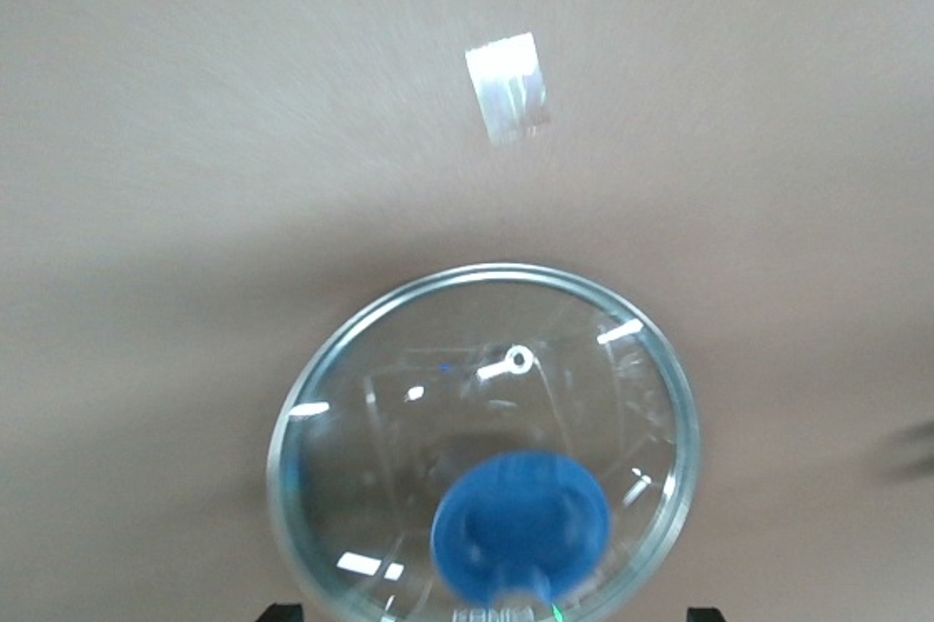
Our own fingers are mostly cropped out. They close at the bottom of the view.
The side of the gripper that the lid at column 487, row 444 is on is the left.
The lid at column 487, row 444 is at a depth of 27 centimetres.
